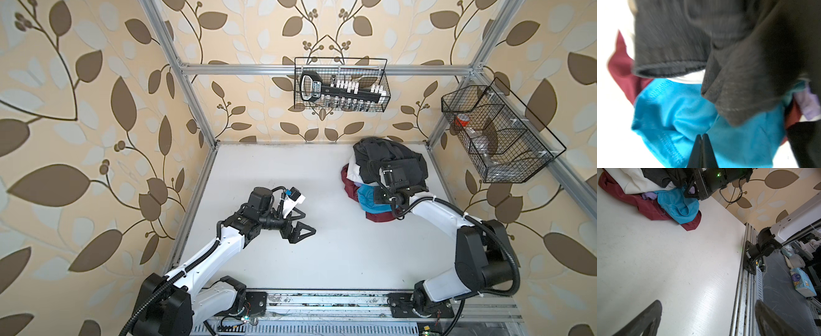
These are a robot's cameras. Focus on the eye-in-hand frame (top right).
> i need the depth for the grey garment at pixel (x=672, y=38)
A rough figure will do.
I'd say 82 millimeters.
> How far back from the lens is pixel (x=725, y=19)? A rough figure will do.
I'd say 62 millimeters.
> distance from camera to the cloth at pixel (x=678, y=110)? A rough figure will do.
About 125 millimeters.
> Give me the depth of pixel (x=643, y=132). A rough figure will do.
Maybe 112 millimeters.
